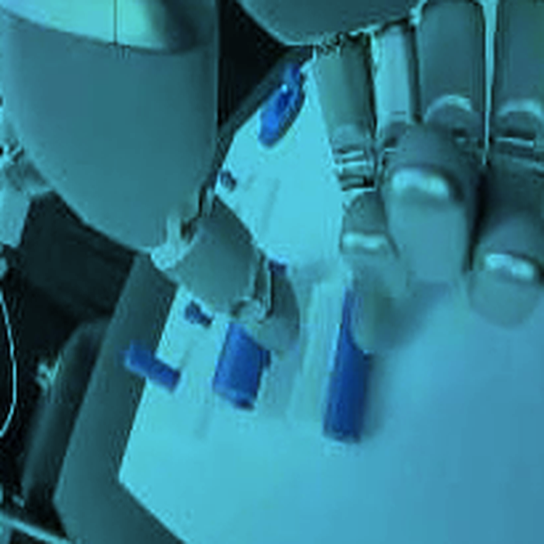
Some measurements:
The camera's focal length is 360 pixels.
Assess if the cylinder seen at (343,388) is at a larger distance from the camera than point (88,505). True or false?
false
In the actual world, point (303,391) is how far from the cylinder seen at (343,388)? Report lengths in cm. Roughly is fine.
about 4 centimeters
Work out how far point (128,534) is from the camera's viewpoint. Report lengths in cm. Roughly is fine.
about 26 centimeters
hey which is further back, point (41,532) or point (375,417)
point (41,532)
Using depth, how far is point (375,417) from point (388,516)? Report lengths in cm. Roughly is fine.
about 3 centimeters
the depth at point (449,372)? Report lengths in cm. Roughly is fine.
about 11 centimeters
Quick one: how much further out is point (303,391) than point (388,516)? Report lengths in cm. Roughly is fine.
about 6 centimeters
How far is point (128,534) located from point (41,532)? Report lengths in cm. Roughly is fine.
about 106 centimeters
